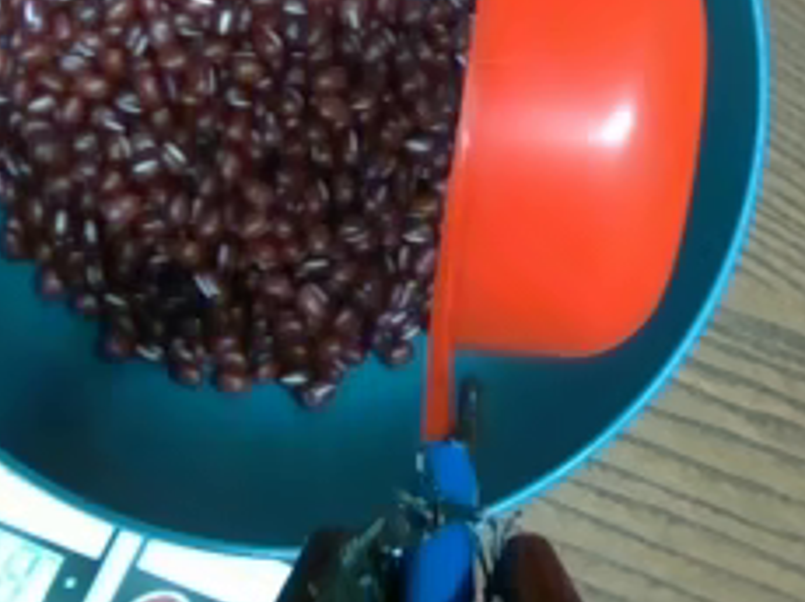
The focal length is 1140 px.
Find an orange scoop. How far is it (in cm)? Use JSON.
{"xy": [589, 43], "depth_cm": 13.5}
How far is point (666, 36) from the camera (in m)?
0.14
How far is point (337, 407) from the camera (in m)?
0.24
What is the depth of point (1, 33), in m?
0.23
